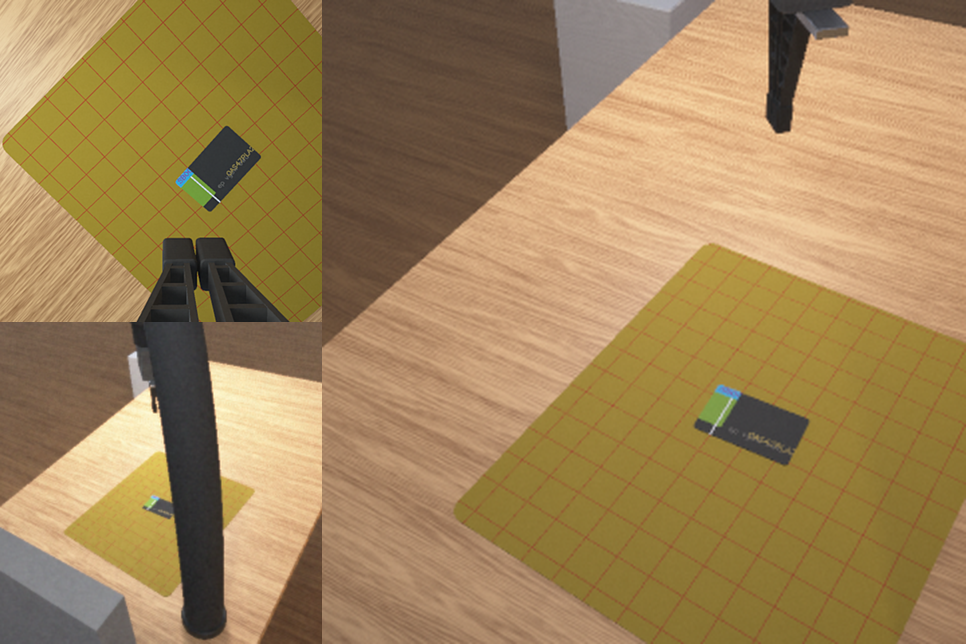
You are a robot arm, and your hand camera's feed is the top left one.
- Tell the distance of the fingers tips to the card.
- 265 mm
